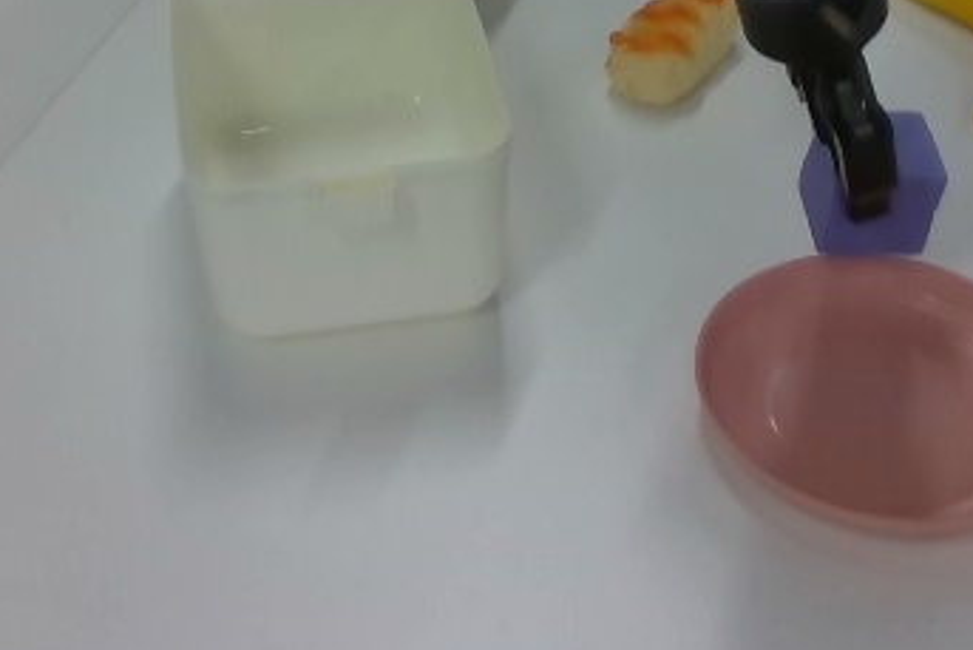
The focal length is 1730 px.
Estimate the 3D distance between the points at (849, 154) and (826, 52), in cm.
5.3
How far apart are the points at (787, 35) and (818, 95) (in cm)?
5.8
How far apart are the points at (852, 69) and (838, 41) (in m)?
0.022
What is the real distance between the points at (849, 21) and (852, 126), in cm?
5.5
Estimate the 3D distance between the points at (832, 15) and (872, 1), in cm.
2.4
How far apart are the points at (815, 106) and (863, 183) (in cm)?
4.7
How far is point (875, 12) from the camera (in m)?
0.865
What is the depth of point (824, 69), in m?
0.875
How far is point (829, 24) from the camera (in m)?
0.855
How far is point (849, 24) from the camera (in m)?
0.858
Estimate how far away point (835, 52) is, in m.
0.867
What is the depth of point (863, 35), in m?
0.867
